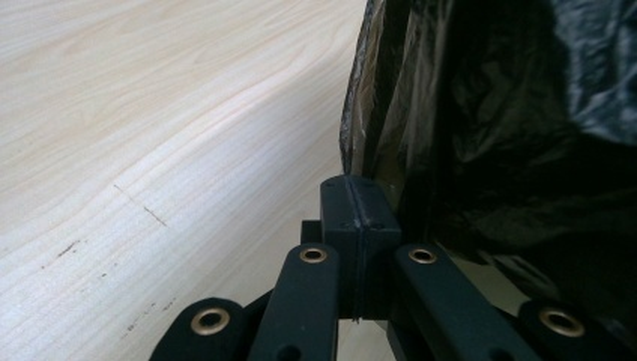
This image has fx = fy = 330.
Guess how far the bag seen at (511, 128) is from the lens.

2.8 inches.

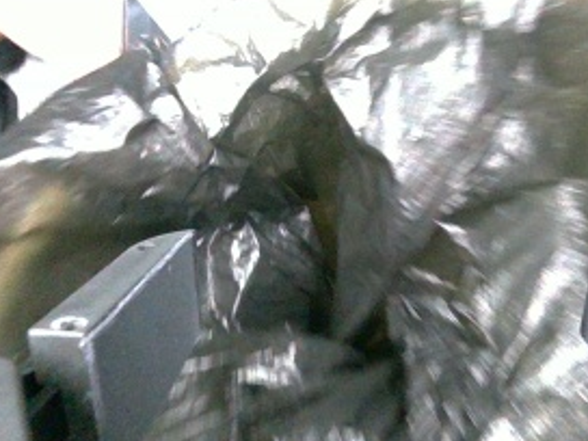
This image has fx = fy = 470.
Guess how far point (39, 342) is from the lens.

2.6 inches.

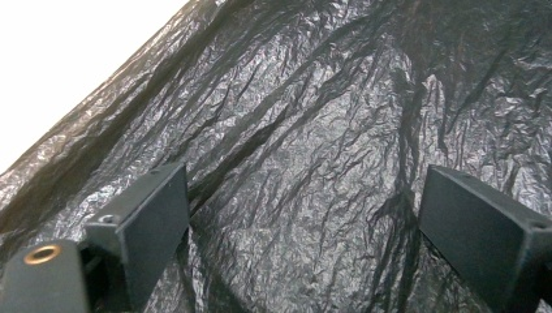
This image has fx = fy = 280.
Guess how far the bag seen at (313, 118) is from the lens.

4.9 inches.

